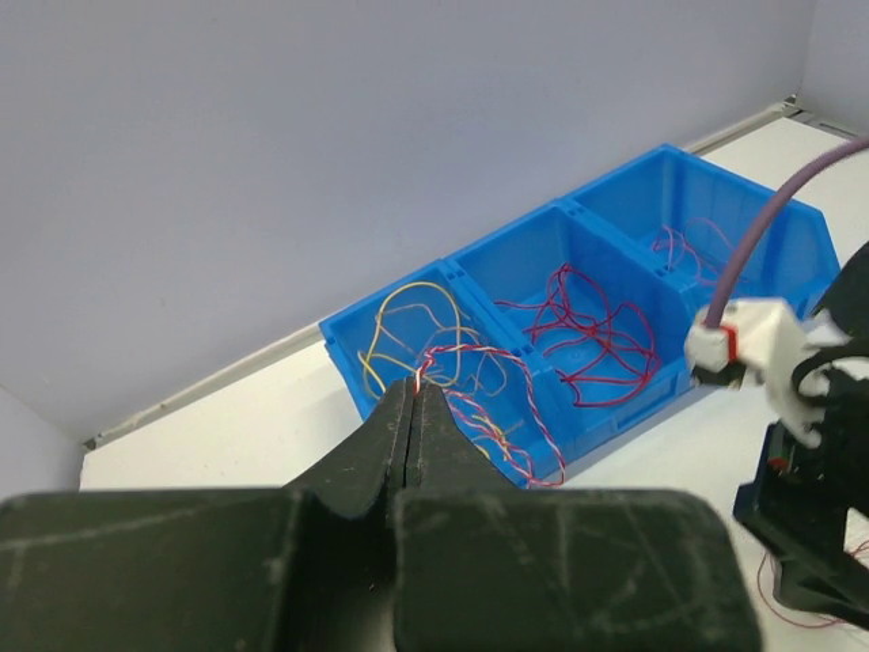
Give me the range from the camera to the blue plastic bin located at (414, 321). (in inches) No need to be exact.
23 inches
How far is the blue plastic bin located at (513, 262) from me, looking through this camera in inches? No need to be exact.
24 inches
